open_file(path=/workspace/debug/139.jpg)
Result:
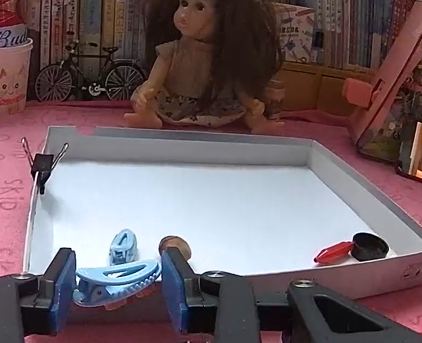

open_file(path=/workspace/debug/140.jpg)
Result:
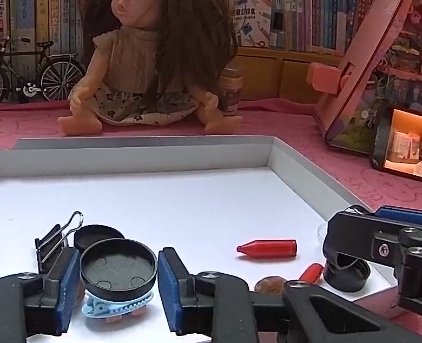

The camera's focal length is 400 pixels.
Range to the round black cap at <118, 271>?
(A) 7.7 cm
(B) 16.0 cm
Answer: B
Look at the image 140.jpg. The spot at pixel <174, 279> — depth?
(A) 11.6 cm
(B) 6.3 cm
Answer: A
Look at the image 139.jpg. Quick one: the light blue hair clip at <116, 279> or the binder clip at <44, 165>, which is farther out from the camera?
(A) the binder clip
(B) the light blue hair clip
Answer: A
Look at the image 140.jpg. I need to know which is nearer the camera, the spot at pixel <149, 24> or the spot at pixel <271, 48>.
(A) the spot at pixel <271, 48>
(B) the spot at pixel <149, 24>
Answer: B
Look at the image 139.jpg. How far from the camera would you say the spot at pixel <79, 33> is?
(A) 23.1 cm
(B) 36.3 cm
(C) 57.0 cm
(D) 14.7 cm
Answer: C
